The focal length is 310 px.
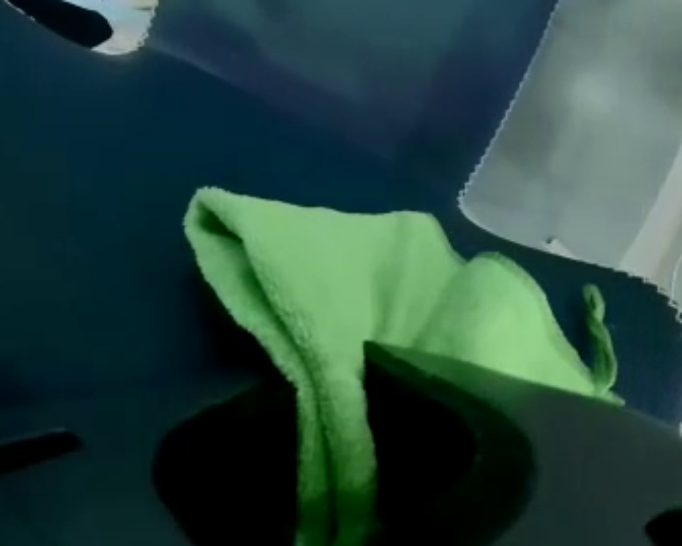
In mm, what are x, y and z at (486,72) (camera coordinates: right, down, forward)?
(146, -192, 239)

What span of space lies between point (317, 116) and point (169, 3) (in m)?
0.187

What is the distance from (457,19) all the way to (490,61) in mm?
54

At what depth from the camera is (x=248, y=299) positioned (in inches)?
4.10

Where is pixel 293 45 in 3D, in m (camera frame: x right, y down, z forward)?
(-0.045, -0.198, 0.220)

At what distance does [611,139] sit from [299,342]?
1.044 m

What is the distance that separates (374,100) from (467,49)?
0.108 m

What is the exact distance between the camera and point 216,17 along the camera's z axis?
8.00 inches

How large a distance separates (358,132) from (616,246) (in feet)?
3.520

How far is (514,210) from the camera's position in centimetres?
75.3

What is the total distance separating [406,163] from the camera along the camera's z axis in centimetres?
28.2

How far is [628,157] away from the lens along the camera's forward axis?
2.215ft

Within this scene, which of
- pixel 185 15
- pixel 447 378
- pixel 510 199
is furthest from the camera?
pixel 510 199

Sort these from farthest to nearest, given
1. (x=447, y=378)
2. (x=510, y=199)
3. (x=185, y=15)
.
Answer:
(x=510, y=199) → (x=185, y=15) → (x=447, y=378)

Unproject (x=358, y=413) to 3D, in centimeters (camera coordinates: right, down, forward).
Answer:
(0.5, 4.6, 10.0)

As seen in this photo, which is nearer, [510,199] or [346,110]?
[346,110]

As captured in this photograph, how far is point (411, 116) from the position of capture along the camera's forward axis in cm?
25.9

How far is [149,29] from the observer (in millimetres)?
204

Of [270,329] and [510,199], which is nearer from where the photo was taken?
[270,329]

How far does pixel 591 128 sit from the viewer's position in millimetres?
636

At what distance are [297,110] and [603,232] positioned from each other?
1.041 m

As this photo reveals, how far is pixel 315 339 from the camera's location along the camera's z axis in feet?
0.332

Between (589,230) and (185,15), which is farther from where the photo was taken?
(589,230)
